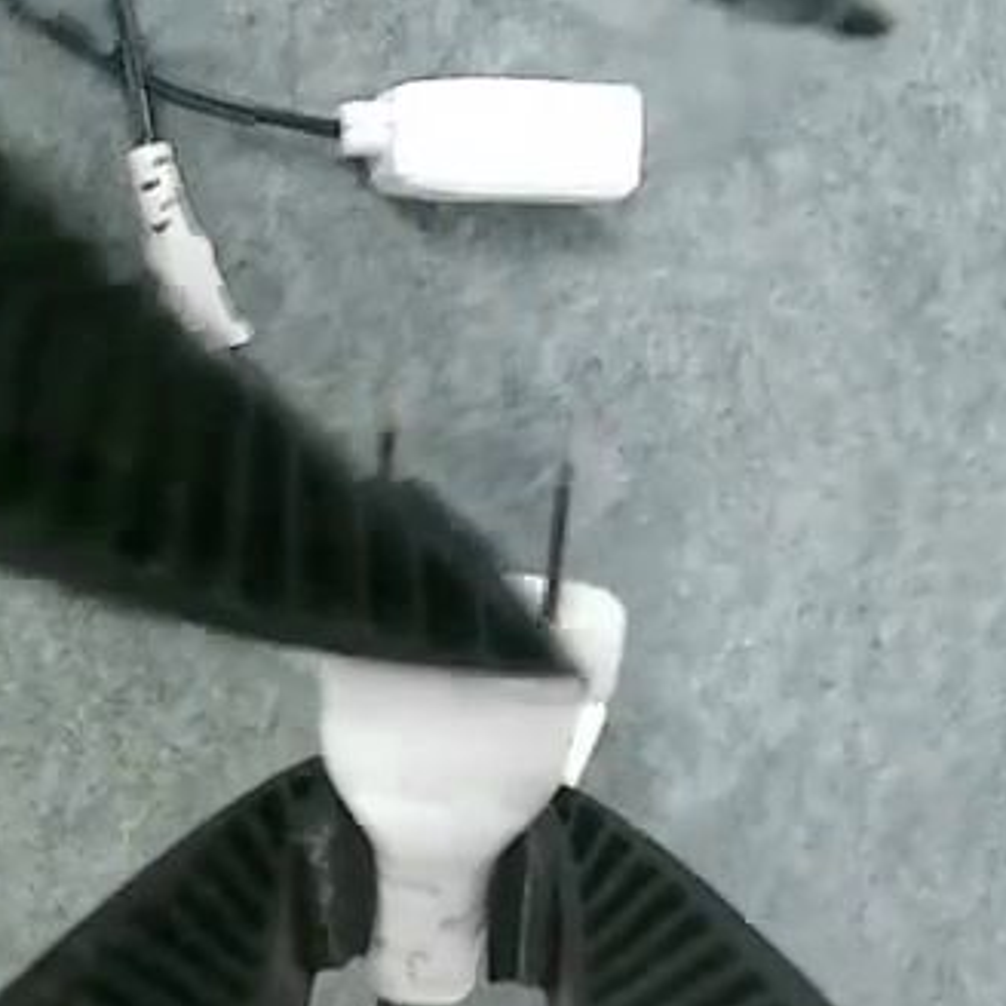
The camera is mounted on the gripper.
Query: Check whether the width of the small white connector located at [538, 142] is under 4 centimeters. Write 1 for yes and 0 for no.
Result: 1
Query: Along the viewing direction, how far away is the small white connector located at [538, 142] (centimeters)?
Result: 26.4 centimeters
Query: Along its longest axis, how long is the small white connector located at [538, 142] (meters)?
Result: 0.058 meters
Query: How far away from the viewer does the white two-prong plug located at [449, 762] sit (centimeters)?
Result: 11.5 centimeters
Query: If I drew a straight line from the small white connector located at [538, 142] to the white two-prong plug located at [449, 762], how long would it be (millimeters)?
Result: 179 millimeters
